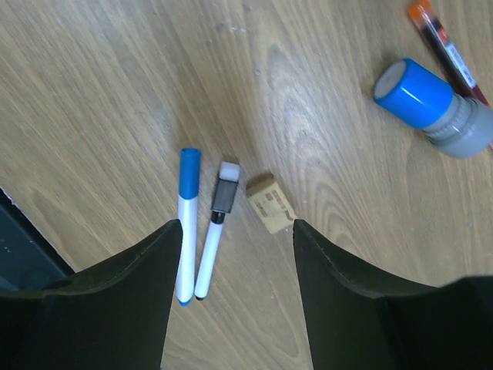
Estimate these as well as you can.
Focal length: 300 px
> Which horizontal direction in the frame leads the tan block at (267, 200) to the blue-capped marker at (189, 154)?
Left.
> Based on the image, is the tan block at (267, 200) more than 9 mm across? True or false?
True.
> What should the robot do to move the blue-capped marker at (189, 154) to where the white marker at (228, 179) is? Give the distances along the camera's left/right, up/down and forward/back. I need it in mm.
Right 23 mm, down 14 mm, forward 7 mm.
